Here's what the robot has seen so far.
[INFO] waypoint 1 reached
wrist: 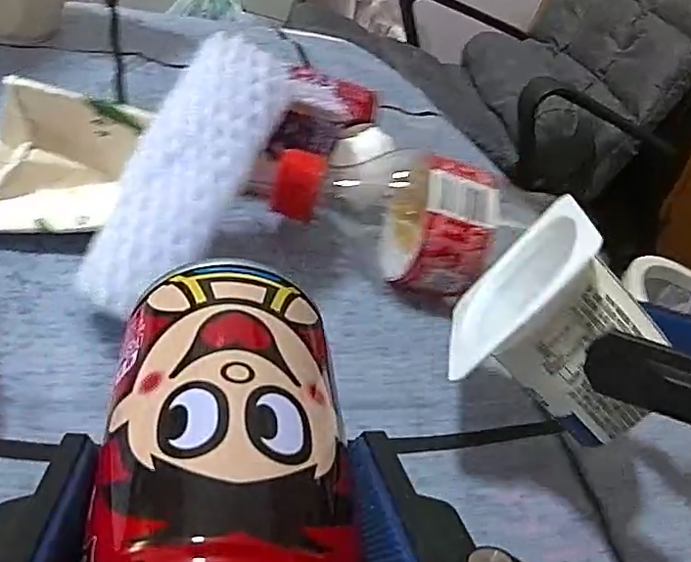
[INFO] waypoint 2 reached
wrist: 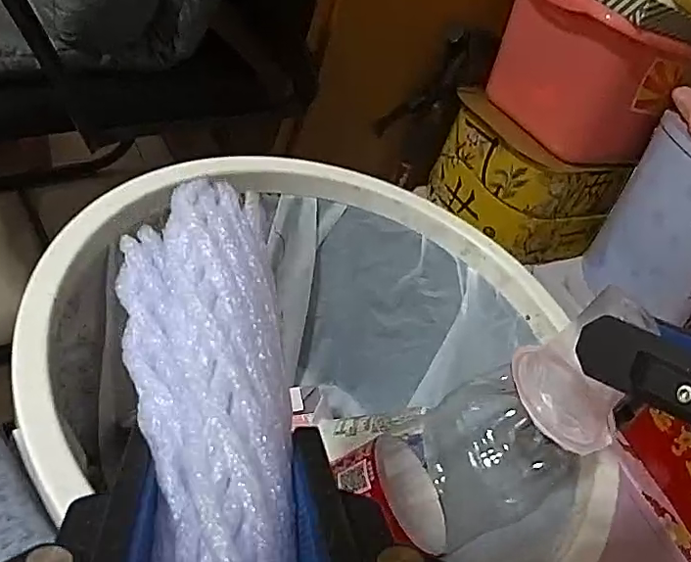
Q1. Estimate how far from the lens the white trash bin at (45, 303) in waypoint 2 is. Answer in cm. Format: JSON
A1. {"estimate_cm": 18.7}

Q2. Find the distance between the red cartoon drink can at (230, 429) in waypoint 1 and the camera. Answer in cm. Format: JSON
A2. {"estimate_cm": 9.7}

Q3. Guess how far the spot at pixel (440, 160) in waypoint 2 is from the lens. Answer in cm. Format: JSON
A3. {"estimate_cm": 85.0}

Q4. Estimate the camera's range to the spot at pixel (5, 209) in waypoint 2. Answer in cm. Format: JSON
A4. {"estimate_cm": 90.5}

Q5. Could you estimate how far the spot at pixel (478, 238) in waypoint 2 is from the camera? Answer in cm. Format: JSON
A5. {"estimate_cm": 30.9}

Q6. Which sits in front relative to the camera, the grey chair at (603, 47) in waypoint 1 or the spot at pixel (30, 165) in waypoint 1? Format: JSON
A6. {"estimate": "spot at pixel (30, 165) in waypoint 1"}

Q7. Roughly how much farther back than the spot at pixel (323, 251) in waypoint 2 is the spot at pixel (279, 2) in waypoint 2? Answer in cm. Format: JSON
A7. {"estimate_cm": 29.7}

